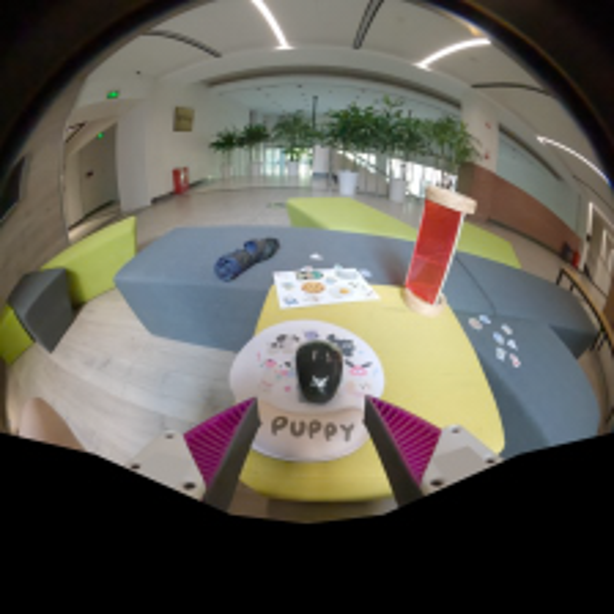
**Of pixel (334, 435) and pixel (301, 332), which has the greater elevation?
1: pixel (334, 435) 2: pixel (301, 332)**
1

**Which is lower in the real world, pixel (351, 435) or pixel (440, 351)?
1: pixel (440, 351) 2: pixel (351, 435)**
1

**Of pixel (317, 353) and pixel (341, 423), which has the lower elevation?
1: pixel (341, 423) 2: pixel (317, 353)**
1

